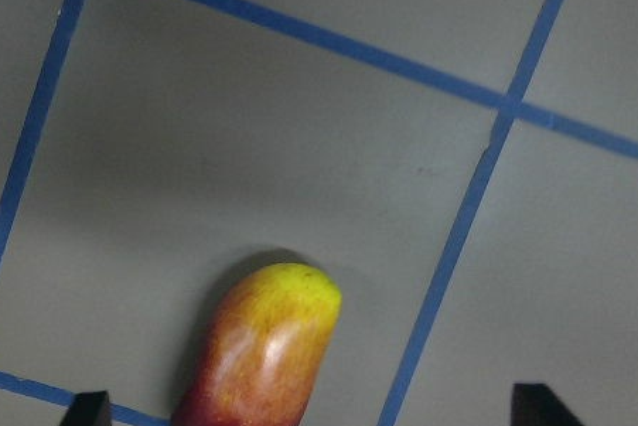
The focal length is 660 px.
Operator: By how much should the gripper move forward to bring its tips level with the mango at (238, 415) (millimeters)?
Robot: 145 mm
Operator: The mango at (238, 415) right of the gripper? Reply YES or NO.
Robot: NO
